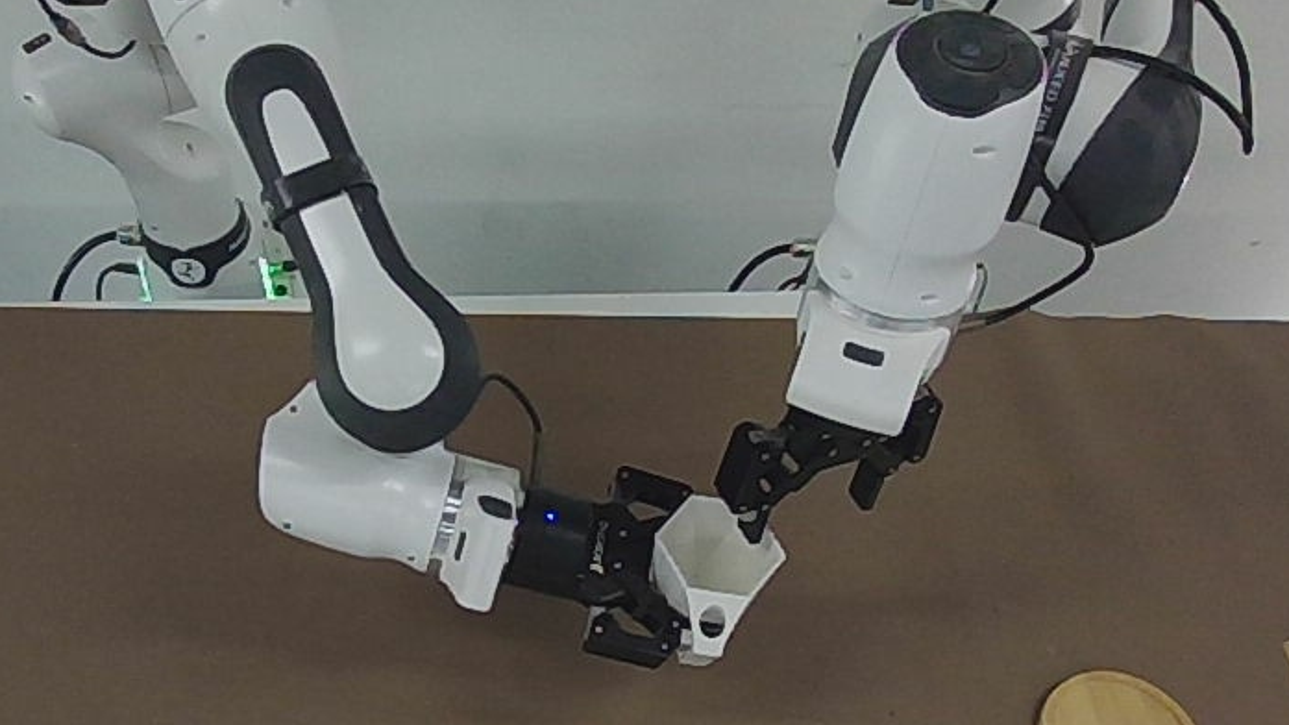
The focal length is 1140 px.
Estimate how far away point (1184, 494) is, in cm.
111.2
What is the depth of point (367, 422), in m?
0.68
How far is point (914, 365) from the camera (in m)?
0.60
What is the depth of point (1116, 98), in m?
0.58
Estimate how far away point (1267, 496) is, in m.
1.12
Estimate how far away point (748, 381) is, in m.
1.20
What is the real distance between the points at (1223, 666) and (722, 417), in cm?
50.6
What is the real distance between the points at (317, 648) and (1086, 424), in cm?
79.1
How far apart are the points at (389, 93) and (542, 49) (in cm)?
24.2
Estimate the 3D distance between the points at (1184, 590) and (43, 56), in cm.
116.0
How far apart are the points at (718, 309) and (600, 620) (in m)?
0.58
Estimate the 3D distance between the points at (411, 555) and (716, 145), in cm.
127.2
